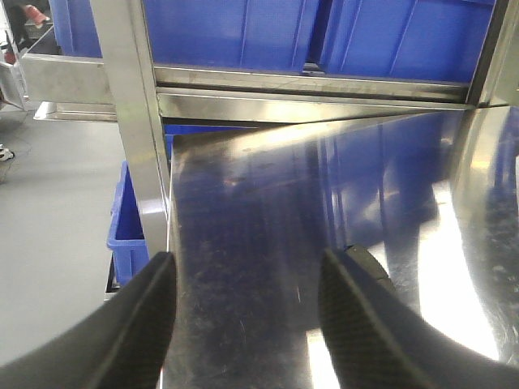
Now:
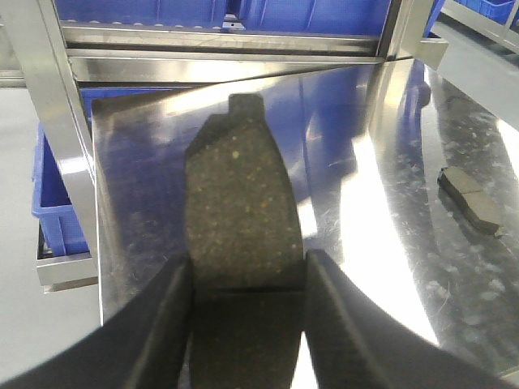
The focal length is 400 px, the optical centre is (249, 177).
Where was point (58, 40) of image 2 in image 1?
[150, 79]
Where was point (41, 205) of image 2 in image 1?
[116, 238]
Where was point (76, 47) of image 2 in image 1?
[165, 86]
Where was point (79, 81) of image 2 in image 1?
[164, 117]
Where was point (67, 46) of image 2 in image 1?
[157, 84]
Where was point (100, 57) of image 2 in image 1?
[185, 94]
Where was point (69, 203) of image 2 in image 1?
[142, 238]
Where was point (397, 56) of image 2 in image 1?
[491, 103]
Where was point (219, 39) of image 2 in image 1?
[298, 82]
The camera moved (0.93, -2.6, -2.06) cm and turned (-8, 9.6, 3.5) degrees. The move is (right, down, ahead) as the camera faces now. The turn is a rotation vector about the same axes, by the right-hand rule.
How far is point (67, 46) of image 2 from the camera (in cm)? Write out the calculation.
Same point in image 1: (157, 84)
Lens distortion: small
With the camera's turn undone = (157, 84) rotated by (8, -9.6, -3.5) degrees = (69, 24)
Shift in y = 24 - 46 = -22 px
Pixels from centre = 24 - 177 = -153 px
Depth = (focal length × move down - pixels from centre × move ahead) / shift = (400 × (-2.6) - (-153) × (-2.06)) / (-22) = (-1040 - 315.18) / (-22) = -1355.18 / (-22) = 61.6 cm
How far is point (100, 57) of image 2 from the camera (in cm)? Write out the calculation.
Same point in image 1: (185, 94)
Lens distortion: small
With the camera's turn undone = (185, 94) rotated by (8, -9.6, -3.5) degrees = (102, 35)
Shift in y = 35 - 57 = -22 px
Pixels from centre = 35 - 177 = -142 px
Depth = (focal length × move down - pixels from centre × move ahead) / shift = (400 × (-2.6) - (-142) × (-2.06)) / (-22) = (-1040 - 292.52) / (-22) = -1332.52 / (-22) = 60.6 cm
